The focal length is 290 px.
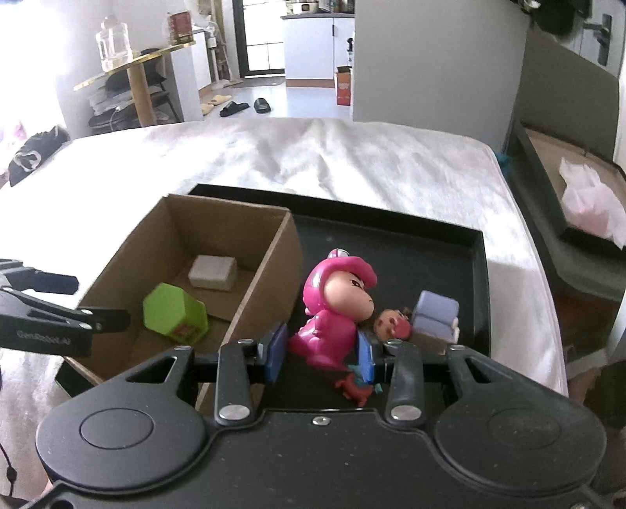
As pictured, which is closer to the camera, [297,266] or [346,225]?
[297,266]

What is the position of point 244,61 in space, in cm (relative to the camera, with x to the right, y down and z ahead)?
(-92.4, -235.0, 285.4)

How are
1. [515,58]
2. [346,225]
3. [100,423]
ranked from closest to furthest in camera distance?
[100,423]
[346,225]
[515,58]

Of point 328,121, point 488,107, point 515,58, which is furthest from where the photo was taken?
point 488,107

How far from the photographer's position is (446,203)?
1.451 feet

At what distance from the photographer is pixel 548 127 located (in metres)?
0.548

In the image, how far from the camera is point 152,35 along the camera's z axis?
1251 mm

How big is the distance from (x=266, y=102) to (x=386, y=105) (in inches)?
42.23

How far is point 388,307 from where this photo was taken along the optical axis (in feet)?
1.002

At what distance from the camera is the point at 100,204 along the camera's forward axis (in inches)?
18.79

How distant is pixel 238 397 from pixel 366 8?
1.666 m

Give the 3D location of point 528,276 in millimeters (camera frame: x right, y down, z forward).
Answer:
(279, 26, 322)

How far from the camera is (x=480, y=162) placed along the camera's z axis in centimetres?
52.5

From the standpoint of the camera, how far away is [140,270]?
0.269 meters

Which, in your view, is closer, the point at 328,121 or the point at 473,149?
the point at 473,149

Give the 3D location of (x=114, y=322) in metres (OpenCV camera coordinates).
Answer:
(-0.152, 0.048, 0.170)

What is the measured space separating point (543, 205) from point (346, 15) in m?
2.587

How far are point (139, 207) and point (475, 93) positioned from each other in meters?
1.670

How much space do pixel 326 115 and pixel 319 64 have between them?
91.9 centimetres

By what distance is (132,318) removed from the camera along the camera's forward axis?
26.0 cm

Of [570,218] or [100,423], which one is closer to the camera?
[100,423]

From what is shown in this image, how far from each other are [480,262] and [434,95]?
1455mm

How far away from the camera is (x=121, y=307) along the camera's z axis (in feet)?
0.799
